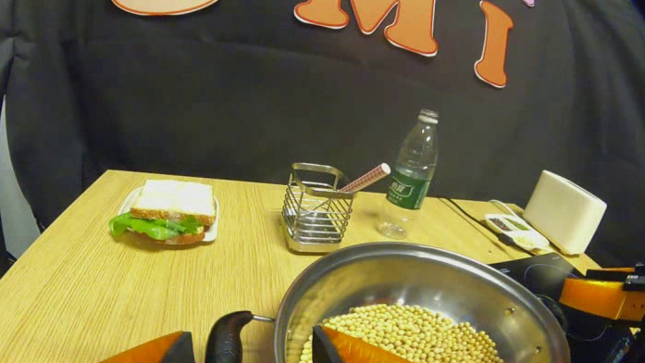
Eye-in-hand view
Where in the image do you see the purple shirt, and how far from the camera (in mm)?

No purple shirt in view, so I can't say.

